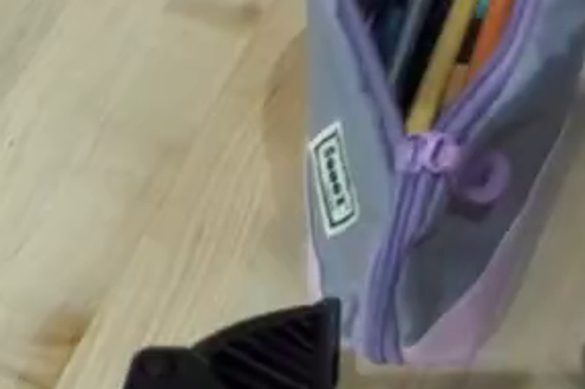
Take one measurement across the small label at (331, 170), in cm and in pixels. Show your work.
Physical size ≈ 4.0 cm
Opposite edges: (323, 130), (343, 229)
Size in pixels = √((343 - 323)² + (229 - 130)²) = 101 px
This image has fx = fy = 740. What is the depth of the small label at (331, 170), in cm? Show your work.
Distance = focal length × physical size / size in pixels = 740 × 4.0 / 101 = 29.3 cm
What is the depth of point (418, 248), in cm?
24.9
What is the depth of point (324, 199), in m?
0.288
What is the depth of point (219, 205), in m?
0.334
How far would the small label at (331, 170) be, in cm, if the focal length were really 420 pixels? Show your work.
Distance = focal length × physical size / size in pixels = 420 × 4.0 / 101 = 16.6 cm
